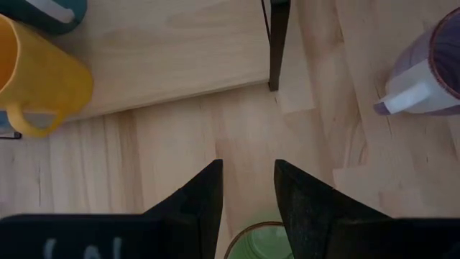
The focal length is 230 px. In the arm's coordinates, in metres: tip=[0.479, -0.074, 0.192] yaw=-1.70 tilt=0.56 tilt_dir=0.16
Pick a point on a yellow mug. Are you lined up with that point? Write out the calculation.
Yellow mug: at (45, 78)
Where the gripper would land: (266, 174)
Error right in the image ≈ -0.209 m
Error up in the image ≈ 0.092 m
Image right, in the arm's axes = (cos(yaw), sin(yaw)) = (cos(-1.70), sin(-1.70)) = (-0.129, -0.992)
Image up, in the arm's axes = (-sin(yaw), cos(yaw)) = (0.992, -0.129)
Move = error right × image right + error up × image up = -0.209 × (-0.129, -0.992) + 0.092 × (0.992, -0.129) = (0.118, 0.195) m
Target = tip + move = (0.479, -0.074) + (0.118, 0.195) = (0.597, 0.121) m
Distance to move = √(0.118² + 0.195²) = 0.228 m
Lined up (within 0.02 m)? 0.228 ≥ 0.02, so no
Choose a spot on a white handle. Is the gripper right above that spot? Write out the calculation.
White handle: at (398, 101)
Where the gripper would land: (266, 174)
Error right in the image ≈ 0.122 m
Error up in the image ≈ 0.065 m
Image right, in the arm's axes = (cos(yaw), sin(yaw)) = (cos(-1.70), sin(-1.70)) = (-0.129, -0.992)
Image up, in the arm's axes = (-sin(yaw), cos(yaw)) = (0.992, -0.129)
Move = error right × image right + error up × image up = 0.122 × (-0.129, -0.992) + 0.065 × (0.992, -0.129) = (0.049, -0.129) m
Target = tip + move = (0.479, -0.074) + (0.049, -0.129) = (0.528, -0.203) m
Distance to move = √(0.049² + (-0.129)²) = 0.138 m
Lined up (within 0.02 m)? 0.138 ≥ 0.02, so no
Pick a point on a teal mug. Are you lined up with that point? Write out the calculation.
Teal mug: at (54, 16)
Where the gripper would land: (266, 174)
Error right in the image ≈ -0.213 m
Error up in the image ≈ 0.162 m
Image right, in the arm's axes = (cos(yaw), sin(yaw)) = (cos(-1.70), sin(-1.70)) = (-0.129, -0.992)
Image up, in the arm's axes = (-sin(yaw), cos(yaw)) = (0.992, -0.129)
Move = error right × image right + error up × image up = -0.213 × (-0.129, -0.992) + 0.162 × (0.992, -0.129) = (0.188, 0.190) m
Target = tip + move = (0.479, -0.074) + (0.188, 0.190) = (0.667, 0.116) m
Distance to move = √(0.188² + 0.190²) = 0.267 m
Lined up (within 0.02 m)? 0.267 ≥ 0.02, so no
